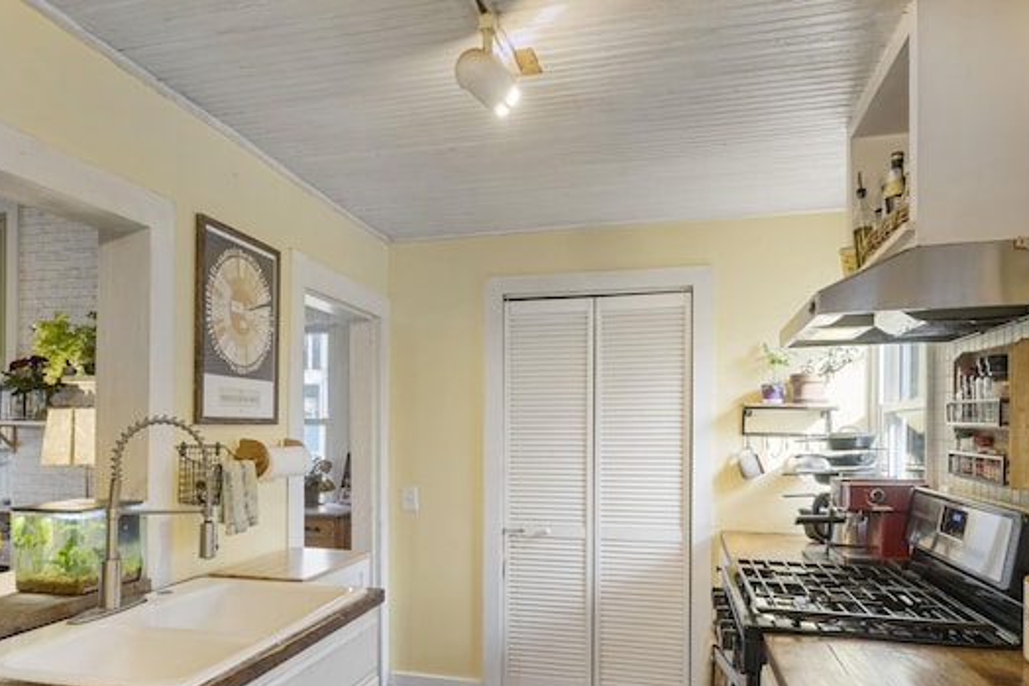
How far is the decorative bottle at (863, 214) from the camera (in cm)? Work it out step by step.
Edges: (861, 171), (857, 268)
Physical size ≈ 31.0 cm
Size in the image = sqrt((861 - 857)^2 + (268 - 171)^2) = 97 px
Focal length ≈ 660 px
Distance from the camera = focal length * physical size / size in the image = 660 * 31.0 / 97 = 210.9 cm
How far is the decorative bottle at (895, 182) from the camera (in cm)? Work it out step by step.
Edges: (894, 151), (894, 209)
Physical size ≈ 15.8 cm
Size in the image = 209 - 151 = 58 px
Distance from the camera = focal length * physical size / size in the image = 660 * 15.8 / 58 = 179.8 cm
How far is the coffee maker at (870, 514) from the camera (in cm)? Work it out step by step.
Edges: (831, 486), (922, 486)
Physical size ≈ 29.5 cm
Size in the image = 922 - 831 = 91 px
Distance from the camera = focal length * physical size / size in the image = 660 * 29.5 / 91 = 214.0 cm
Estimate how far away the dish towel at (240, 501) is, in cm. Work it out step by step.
Edges: (239, 459), (240, 533)
Physical size ≈ 21.4 cm
Size in the image = sqrt((240 - 239)^2 + (533 - 459)^2) = 74 px
Distance from the camera = focal length * physical size / size in the image = 660 * 21.4 / 74 = 190.9 cm
